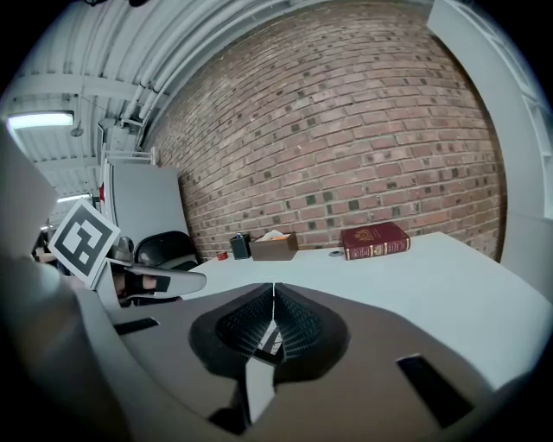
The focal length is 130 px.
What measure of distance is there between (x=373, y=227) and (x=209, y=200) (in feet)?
3.119

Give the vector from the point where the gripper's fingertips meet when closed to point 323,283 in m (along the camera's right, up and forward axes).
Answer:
(0.134, -0.127, 0.218)

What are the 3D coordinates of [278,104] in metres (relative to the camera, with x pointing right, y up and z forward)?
(0.007, 0.573, 0.542)

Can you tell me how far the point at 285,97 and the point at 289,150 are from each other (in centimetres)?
30.0

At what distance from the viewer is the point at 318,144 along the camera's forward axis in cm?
51.2

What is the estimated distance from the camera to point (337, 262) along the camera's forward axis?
1.357 feet

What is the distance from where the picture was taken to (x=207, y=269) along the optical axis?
0.592 m

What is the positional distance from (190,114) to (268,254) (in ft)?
4.237

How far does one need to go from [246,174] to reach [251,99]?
1.492 feet

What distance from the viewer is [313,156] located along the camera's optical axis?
1.749ft

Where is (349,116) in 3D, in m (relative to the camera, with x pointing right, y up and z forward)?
(0.307, 0.433, 0.431)

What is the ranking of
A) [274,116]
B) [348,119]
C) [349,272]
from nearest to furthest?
1. [349,272]
2. [348,119]
3. [274,116]

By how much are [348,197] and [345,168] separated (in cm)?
11.9

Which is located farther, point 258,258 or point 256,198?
point 256,198

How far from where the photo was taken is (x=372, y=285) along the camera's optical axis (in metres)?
0.252

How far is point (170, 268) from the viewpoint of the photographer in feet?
2.305

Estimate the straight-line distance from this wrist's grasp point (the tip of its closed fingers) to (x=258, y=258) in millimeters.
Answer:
506

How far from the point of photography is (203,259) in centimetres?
100.4

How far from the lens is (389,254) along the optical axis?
0.333m

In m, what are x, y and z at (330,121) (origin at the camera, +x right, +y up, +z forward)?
(0.232, 0.420, 0.470)

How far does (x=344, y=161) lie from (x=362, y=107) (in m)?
0.265

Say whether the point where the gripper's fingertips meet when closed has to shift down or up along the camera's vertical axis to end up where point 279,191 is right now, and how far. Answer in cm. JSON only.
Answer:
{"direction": "up", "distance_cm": 18.1}

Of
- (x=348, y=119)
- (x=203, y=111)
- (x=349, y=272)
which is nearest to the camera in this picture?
(x=349, y=272)

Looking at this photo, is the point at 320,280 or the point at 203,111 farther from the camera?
the point at 203,111

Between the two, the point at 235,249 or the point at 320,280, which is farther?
the point at 235,249

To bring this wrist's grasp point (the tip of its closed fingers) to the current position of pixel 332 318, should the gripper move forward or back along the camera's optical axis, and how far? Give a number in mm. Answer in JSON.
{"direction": "back", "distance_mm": 56}

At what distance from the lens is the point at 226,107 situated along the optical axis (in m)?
0.666
